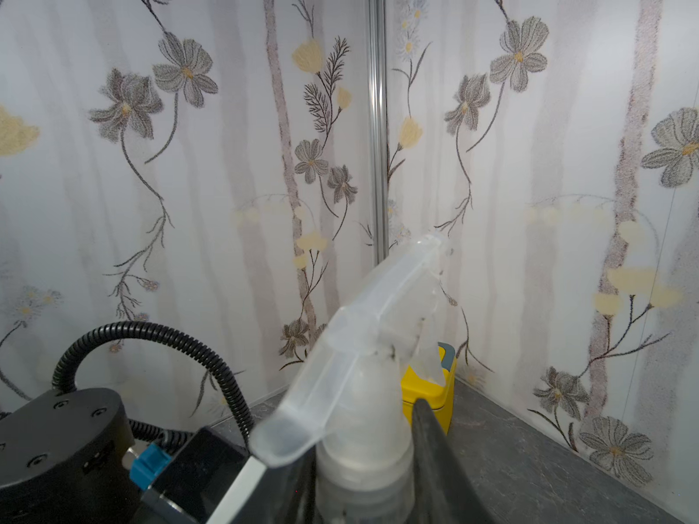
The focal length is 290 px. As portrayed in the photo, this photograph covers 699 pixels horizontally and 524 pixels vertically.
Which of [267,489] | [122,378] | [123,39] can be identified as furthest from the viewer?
[122,378]

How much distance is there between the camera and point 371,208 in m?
0.861

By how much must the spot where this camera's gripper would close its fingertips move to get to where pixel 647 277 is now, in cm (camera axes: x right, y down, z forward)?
(45.3, -2.5, 34.0)

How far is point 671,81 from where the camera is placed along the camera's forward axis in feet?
1.240

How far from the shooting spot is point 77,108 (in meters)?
0.497

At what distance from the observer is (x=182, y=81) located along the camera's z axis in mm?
564

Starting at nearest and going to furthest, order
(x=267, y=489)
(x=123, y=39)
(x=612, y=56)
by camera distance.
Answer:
(x=267, y=489), (x=612, y=56), (x=123, y=39)

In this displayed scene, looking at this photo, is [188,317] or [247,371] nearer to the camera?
[188,317]

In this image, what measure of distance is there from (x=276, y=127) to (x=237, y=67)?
0.127 metres

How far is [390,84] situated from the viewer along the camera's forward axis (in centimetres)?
77.4

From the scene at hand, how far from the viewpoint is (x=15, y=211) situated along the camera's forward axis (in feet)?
1.587

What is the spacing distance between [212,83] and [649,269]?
32.24 inches

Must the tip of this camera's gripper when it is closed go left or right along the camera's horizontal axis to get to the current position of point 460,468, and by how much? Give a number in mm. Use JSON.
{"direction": "right", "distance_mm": 22}

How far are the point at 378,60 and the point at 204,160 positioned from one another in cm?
50.0

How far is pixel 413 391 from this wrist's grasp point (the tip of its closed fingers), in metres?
0.446

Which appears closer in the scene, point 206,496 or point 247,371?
point 206,496

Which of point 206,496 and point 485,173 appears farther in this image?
point 485,173

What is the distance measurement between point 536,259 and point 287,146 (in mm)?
580

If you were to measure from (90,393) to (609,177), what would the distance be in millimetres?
653

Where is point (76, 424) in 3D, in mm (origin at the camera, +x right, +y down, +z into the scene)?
(-137, 76, 156)

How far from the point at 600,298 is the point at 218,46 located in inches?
32.64

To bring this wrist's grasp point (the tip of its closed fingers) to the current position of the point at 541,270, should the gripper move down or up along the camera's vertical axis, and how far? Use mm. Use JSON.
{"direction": "up", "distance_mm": 33}

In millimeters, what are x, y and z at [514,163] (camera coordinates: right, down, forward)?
(323, -178, 561)

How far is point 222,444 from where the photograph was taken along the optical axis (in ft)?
0.432

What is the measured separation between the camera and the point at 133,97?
1.742ft

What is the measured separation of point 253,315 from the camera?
0.728m

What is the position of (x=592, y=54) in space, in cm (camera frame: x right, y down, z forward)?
(37.7, -30.0, 43.8)
